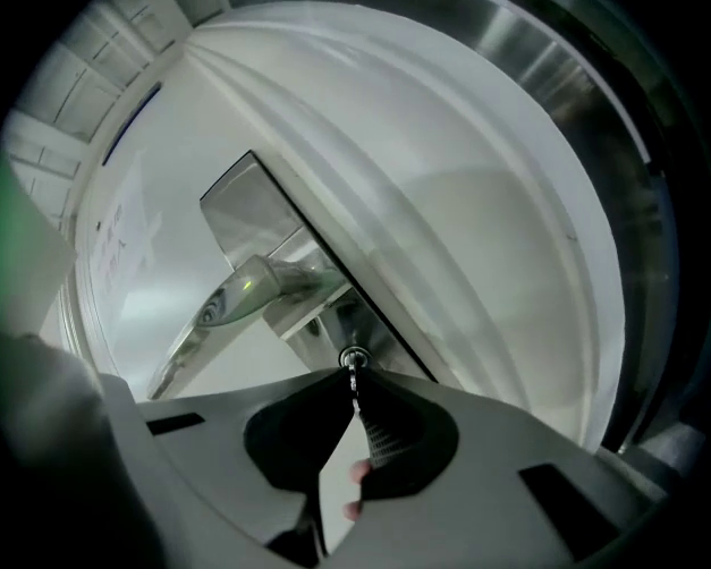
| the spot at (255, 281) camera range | 63 mm |
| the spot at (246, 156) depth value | 114 mm |
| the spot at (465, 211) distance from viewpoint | 78 mm |
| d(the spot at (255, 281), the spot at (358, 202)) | 67 mm |
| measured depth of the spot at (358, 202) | 90 mm |
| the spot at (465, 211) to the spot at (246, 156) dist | 173 mm |
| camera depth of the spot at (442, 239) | 86 mm |
